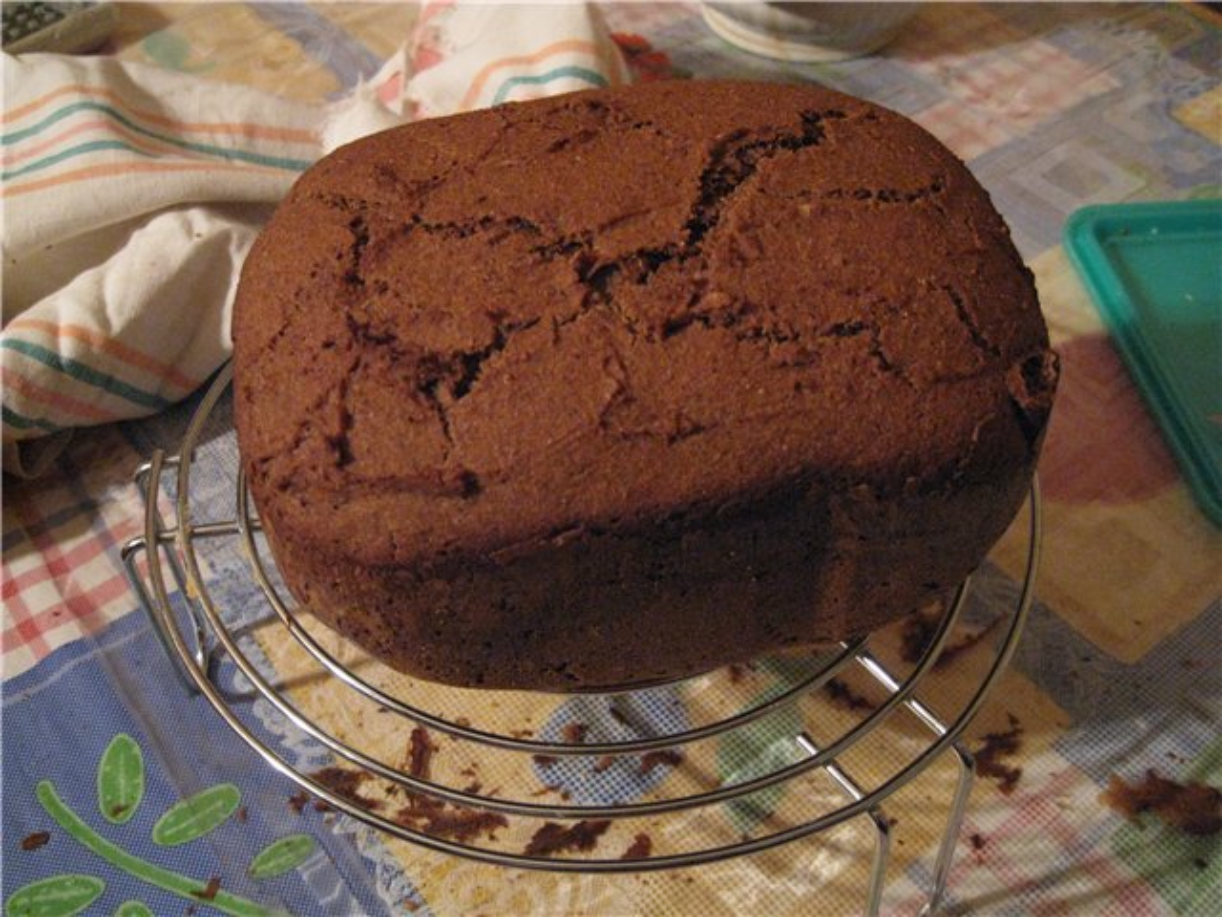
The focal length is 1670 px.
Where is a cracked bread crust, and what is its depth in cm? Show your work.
Pixel: (634, 381)
Edges: (239, 421), (1047, 341)
Size in the image = √((1047 - 239)² + (421 - 341)²) = 812 px
Physical size ≈ 18.5 cm
Depth = focal length · physical size / size in the image = 1670 · 18.5 / 812 = 38.0 cm
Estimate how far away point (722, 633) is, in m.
0.396
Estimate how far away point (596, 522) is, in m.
0.368
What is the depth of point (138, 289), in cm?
51.6
